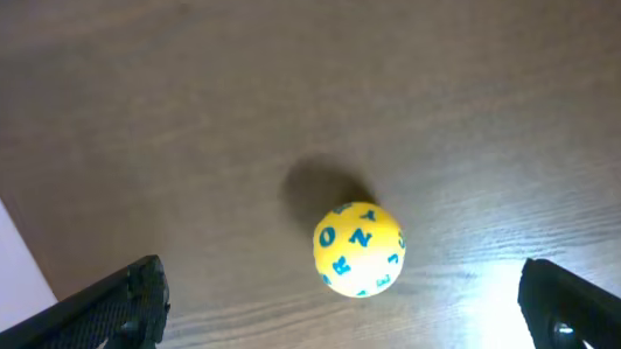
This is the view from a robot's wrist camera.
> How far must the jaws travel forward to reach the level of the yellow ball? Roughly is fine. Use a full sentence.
In the gripper's forward direction, the gap from the tips to the yellow ball measures 5 inches.
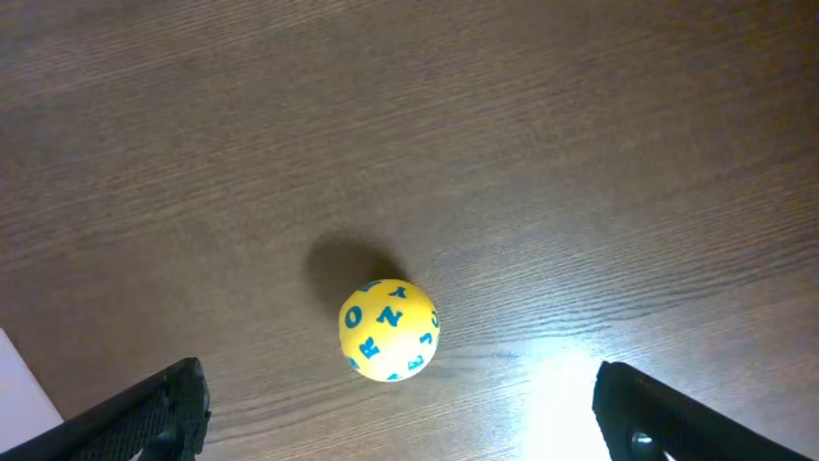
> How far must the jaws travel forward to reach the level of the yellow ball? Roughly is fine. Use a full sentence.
In the gripper's forward direction, the gap from the tips to the yellow ball measures 5 inches.
